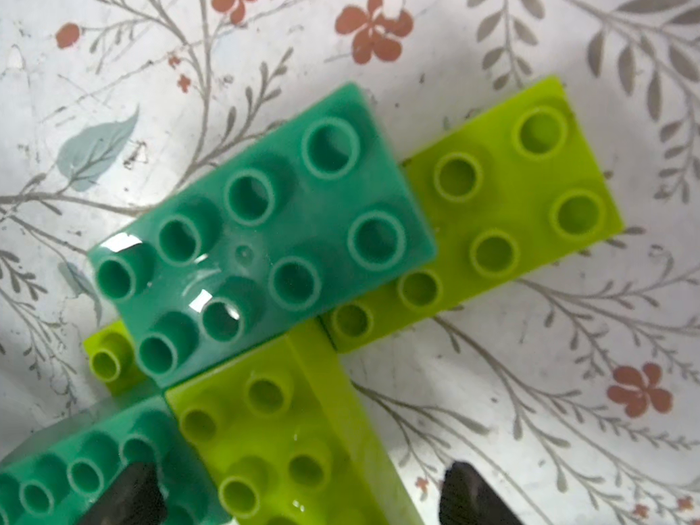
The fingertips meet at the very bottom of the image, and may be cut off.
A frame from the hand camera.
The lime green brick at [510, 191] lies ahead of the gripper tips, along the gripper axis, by 1.6 centimetres.
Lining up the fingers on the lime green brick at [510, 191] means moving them 3.8 centimetres right and 5.7 centimetres up.
